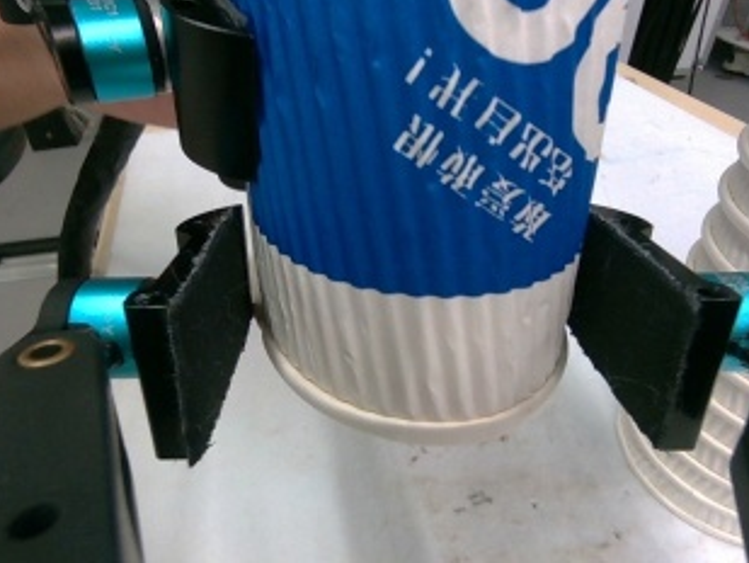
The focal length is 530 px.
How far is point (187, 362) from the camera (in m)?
0.08
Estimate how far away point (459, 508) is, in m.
0.20
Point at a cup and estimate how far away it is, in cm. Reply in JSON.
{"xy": [435, 81], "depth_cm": 7.1}
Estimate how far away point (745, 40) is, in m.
2.40
